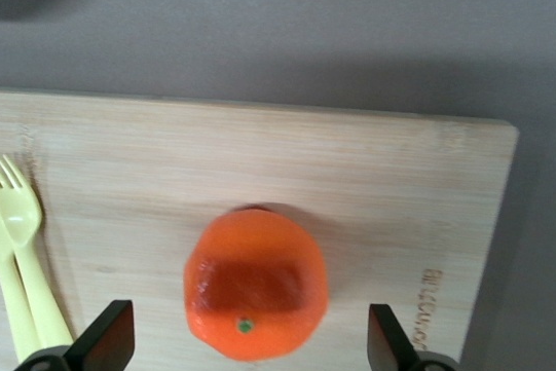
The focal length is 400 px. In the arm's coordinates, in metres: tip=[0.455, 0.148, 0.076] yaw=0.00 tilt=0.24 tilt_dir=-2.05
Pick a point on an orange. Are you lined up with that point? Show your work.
Orange: at (256, 288)
Going straight down, the gripper lands at: (258, 298)
Offset right in the image ≈ -0.001 m
Offset up in the image ≈ 0.004 m
Image right, in the arm's axes = (cos(yaw), sin(yaw)) = (cos(0.00), sin(0.00)) = (1.000, 0.000)
Image up, in the arm's axes = (-sin(yaw), cos(yaw)) = (0.000, 1.000)
Move = offset right · image right + offset up · image up = -0.001 · (1.000, 0.000) + 0.004 · (0.000, 1.000) = (-0.001, 0.004) m
New position = tip + move = (0.455, 0.148) + (-0.001, 0.004) = (0.454, 0.152) m
Length of the move = √((-0.001)² + 0.004²) = 0.004 m
Lined up (within 0.02 m)? 0.004 < 0.02, so yes
